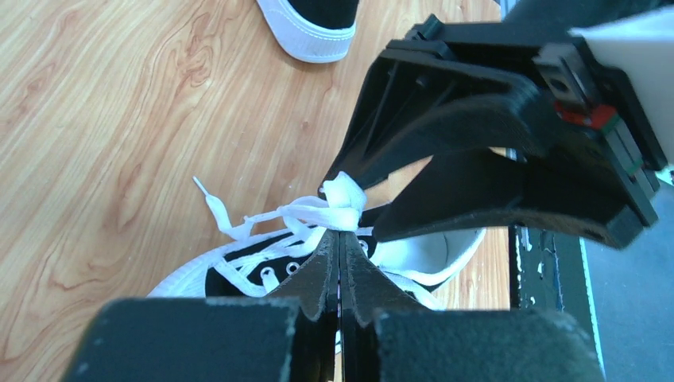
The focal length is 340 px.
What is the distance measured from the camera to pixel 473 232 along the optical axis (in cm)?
25.3

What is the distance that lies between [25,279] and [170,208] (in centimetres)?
8.5

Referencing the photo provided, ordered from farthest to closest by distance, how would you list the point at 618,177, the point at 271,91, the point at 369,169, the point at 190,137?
the point at 271,91
the point at 190,137
the point at 369,169
the point at 618,177

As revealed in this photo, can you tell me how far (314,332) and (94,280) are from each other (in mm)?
223

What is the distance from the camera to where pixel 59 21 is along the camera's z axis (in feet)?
0.82

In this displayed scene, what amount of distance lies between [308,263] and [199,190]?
0.591 feet

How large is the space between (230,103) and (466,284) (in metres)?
0.28

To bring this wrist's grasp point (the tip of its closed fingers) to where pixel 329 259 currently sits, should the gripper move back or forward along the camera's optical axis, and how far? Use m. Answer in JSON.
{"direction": "back", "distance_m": 0.043}

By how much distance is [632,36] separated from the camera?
0.08 meters

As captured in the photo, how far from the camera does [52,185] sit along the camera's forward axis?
21.3 cm

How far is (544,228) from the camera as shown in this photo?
0.485 feet

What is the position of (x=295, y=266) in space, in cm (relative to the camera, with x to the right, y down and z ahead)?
(-3.0, 4.5, 21.5)

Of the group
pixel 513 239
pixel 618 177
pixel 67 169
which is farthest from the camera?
pixel 513 239

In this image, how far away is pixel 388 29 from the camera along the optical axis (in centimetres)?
42.3

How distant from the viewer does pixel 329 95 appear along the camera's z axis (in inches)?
13.48

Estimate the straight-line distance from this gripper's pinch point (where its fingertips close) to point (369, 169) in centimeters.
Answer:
3.2

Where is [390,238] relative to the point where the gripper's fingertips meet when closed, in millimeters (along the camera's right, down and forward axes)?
(28, 7, 45)

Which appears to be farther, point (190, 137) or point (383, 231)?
point (190, 137)

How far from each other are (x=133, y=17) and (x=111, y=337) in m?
0.33

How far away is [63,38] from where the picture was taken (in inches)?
9.69

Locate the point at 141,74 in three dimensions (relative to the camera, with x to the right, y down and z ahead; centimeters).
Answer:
(-15.6, -9.3, 26.3)

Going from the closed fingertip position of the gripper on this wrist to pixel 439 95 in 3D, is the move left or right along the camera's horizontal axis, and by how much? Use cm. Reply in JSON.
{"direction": "right", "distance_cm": 4.0}

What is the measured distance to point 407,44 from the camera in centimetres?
15.2

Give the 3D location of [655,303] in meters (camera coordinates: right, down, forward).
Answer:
(0.443, 0.155, 0.482)

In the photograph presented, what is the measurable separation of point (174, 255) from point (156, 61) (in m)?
0.16

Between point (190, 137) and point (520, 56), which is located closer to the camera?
point (520, 56)
